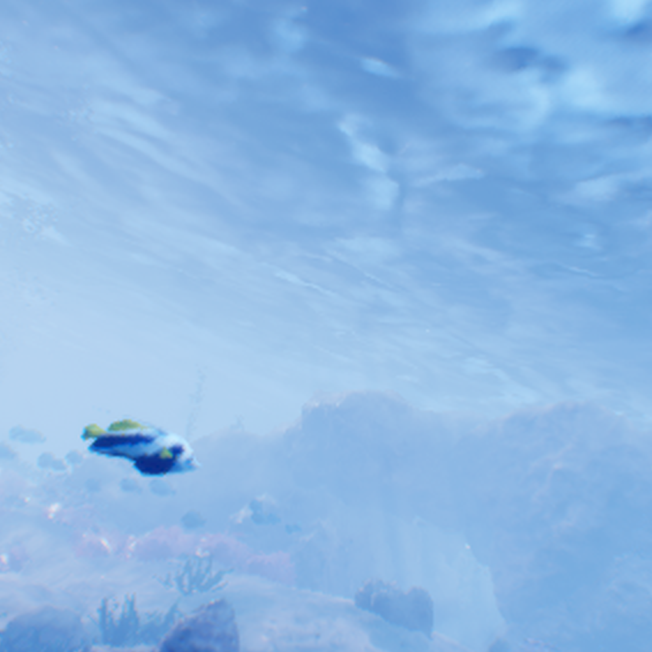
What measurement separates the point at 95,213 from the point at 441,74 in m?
19.2

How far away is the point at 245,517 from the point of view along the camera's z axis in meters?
23.9

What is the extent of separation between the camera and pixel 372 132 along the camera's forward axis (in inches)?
692

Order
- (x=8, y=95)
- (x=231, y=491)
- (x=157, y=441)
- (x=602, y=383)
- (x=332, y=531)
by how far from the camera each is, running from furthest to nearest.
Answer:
(x=602, y=383), (x=231, y=491), (x=332, y=531), (x=8, y=95), (x=157, y=441)

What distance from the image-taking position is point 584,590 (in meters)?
22.0

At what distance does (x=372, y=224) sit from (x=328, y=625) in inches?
458

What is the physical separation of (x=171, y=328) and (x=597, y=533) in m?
32.0

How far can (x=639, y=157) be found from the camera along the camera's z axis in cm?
1532

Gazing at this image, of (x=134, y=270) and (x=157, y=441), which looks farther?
(x=134, y=270)

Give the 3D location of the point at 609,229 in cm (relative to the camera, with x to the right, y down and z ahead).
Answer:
(730, -252, 1863)

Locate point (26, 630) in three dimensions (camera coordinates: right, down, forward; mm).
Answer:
(-5452, 5518, 13953)

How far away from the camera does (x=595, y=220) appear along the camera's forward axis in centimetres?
1840

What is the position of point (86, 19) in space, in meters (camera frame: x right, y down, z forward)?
(-5.43, -7.02, 16.58)

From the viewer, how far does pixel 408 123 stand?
16.7 m

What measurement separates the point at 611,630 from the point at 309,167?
1525cm

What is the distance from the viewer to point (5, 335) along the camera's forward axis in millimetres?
78080

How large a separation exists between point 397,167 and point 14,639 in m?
13.3

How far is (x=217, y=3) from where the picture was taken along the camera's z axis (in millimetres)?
14602

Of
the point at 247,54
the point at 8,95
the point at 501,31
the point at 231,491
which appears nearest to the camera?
the point at 501,31

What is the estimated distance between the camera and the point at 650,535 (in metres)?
22.5

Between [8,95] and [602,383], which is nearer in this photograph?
[8,95]

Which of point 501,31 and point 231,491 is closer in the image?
point 501,31

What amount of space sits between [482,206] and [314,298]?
45.0 ft
